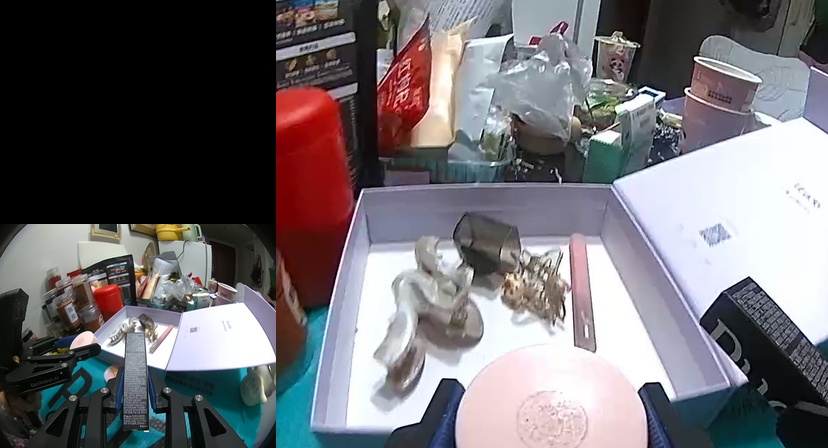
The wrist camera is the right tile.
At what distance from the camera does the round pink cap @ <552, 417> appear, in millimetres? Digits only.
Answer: 96
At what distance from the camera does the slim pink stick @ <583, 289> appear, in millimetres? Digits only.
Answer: 325
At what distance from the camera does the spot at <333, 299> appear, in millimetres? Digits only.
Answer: 223
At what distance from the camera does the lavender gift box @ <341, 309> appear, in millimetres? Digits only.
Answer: 240
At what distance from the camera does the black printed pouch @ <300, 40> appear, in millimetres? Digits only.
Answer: 297
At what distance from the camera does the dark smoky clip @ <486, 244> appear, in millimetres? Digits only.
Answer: 313
